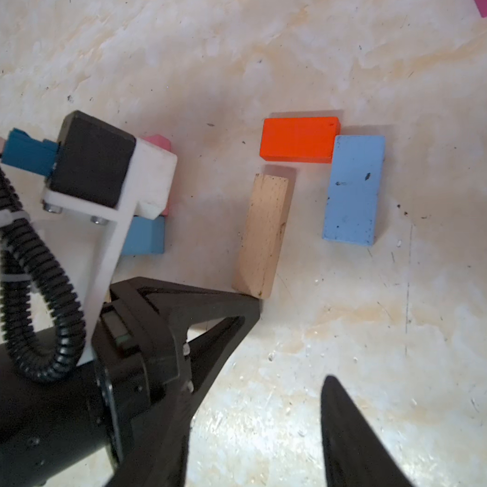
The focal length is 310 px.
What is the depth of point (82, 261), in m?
0.131
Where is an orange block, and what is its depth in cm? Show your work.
Location: (297, 140)
Endpoints: (262, 137), (334, 140)
Size in pixels = sqrt((334 - 262)^2 + (140 - 137)^2) = 72 px
True size: about 4.8 cm
Distance from the camera = focal length * true size / size in pixels = 310 * 4.8 / 72 = 20.7 cm
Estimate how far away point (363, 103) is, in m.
0.202
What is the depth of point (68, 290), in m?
0.113
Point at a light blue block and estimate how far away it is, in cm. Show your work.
Location: (359, 151)
Endpoints: (329, 185), (378, 191)
Size in pixels = sqrt((378 - 329)^2 + (191 - 185)^2) = 49 px
True size: about 2.8 cm
Distance from the camera = focal length * true size / size in pixels = 310 * 2.8 / 49 = 17.7 cm
